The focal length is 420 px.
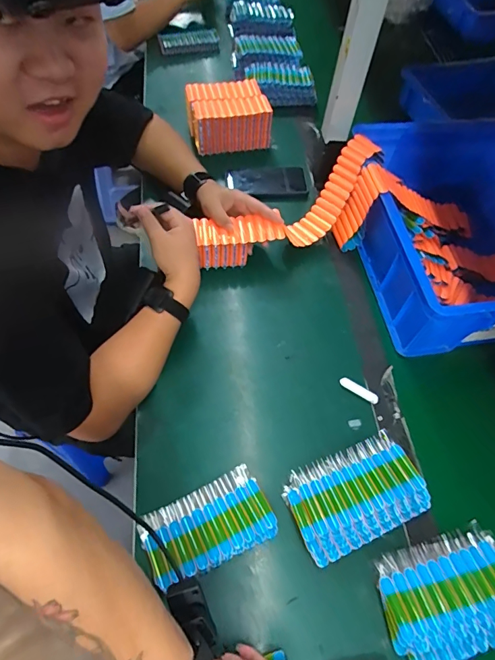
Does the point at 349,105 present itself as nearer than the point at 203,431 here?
No

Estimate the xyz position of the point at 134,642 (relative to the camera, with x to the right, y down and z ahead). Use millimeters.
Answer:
(-85, 234, 317)

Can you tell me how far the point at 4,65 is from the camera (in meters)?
0.394

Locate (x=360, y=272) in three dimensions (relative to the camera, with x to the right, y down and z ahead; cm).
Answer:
(20.7, -10.5, 77.2)

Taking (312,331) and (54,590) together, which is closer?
(54,590)

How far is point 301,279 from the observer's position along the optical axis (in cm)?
75.5

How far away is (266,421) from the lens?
0.624 meters

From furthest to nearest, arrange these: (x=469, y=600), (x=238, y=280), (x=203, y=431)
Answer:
(x=238, y=280), (x=203, y=431), (x=469, y=600)

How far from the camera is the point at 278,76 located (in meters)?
0.951

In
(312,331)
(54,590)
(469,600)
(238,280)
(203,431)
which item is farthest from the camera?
(238,280)

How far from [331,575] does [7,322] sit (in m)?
0.586

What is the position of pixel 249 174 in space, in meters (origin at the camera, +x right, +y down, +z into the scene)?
(0.005, -0.322, 0.874)

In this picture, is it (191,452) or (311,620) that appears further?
(191,452)

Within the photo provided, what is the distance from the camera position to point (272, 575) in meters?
0.519

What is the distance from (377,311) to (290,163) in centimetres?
38.5

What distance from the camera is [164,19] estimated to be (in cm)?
112.5

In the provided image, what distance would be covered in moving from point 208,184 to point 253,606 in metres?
0.645

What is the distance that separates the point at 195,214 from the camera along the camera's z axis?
29.27 inches

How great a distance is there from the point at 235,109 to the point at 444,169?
0.428m

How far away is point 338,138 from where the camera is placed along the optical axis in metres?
0.782

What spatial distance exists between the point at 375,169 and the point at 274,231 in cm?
19.2

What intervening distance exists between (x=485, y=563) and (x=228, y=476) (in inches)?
12.97

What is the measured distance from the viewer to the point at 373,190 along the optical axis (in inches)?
26.61
